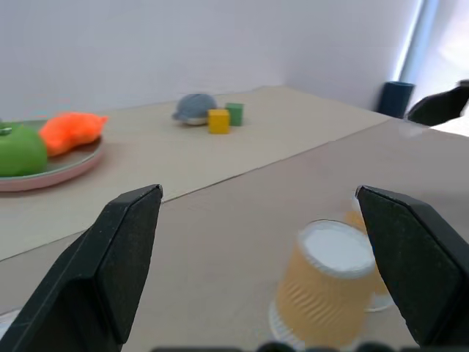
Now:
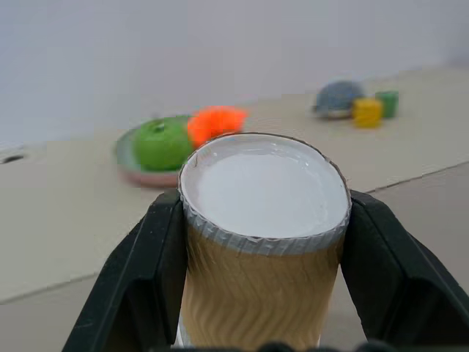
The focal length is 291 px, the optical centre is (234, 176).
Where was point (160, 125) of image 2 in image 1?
[5, 129]
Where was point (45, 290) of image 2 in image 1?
out of view
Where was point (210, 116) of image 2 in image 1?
[67, 121]
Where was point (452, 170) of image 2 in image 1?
[275, 166]
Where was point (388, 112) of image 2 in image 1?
[236, 121]
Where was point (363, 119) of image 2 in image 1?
[216, 126]
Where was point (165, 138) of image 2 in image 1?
[11, 143]
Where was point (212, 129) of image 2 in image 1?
[69, 134]
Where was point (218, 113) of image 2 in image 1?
[76, 118]
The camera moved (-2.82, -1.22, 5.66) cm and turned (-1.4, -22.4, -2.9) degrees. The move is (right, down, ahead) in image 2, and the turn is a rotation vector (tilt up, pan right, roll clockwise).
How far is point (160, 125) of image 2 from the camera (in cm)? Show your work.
In image 1: (5, 129)
Lens distortion: too large to triangulate
Estimated depth ≈ 36.4 cm
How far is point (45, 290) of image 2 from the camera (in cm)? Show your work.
In image 1: out of view, so can't triangulate
Estimated depth ≈ 24.9 cm
